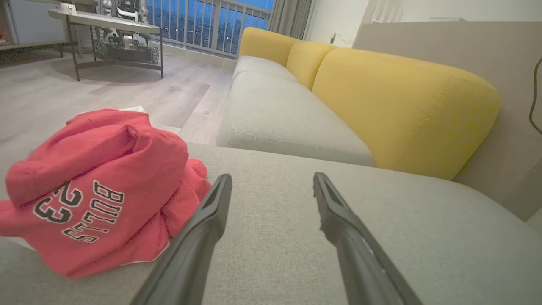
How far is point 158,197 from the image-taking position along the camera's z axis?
0.202m

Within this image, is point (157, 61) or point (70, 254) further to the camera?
point (157, 61)

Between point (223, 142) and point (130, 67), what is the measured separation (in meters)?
1.976

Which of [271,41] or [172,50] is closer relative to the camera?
[271,41]

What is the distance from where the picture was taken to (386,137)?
2.371 feet

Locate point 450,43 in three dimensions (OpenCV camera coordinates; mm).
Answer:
(775, -440, 846)

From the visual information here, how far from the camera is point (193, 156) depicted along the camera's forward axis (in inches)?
15.57

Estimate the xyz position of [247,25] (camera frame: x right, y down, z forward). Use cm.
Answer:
(-33.0, -177.3, 300.7)

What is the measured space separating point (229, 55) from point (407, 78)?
295.3 centimetres

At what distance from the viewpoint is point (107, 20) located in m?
1.377

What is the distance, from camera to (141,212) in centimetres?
18.9

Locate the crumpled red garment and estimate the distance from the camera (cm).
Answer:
(97, 191), 16.5 cm

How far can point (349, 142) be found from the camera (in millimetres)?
737

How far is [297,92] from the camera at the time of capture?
3.838ft

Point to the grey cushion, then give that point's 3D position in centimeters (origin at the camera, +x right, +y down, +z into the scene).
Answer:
(423, 253), at (23.1, 16.2, 30.1)

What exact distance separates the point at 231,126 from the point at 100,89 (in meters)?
1.350

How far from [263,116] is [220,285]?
559mm

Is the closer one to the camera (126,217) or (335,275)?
(126,217)

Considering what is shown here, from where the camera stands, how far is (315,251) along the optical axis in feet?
0.870
